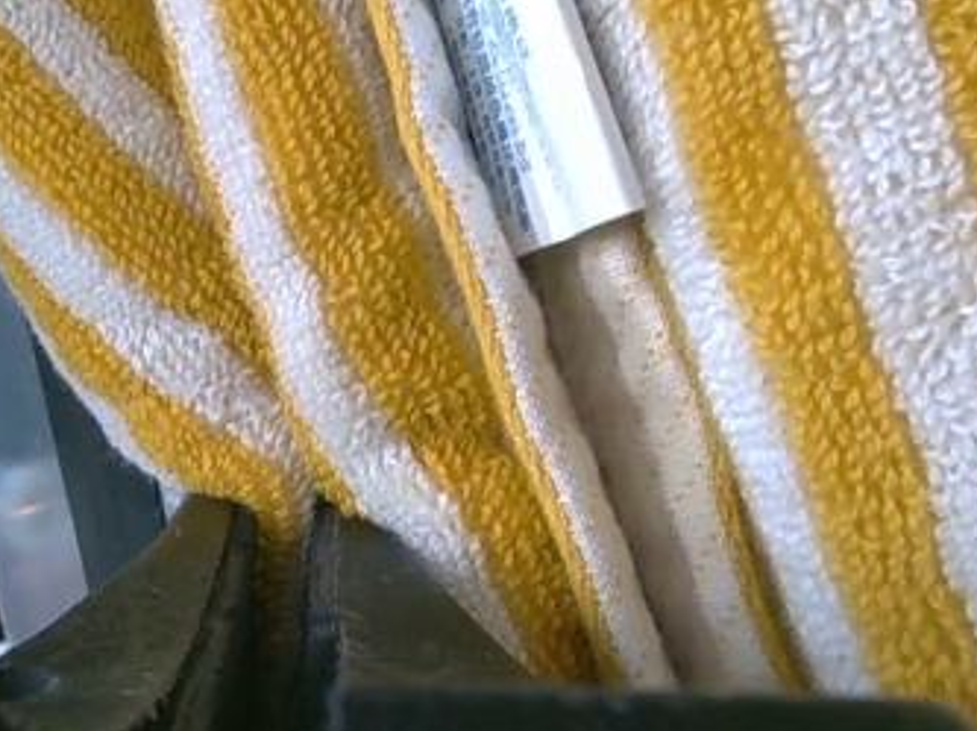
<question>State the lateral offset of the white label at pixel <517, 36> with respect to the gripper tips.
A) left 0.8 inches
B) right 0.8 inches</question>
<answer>B</answer>
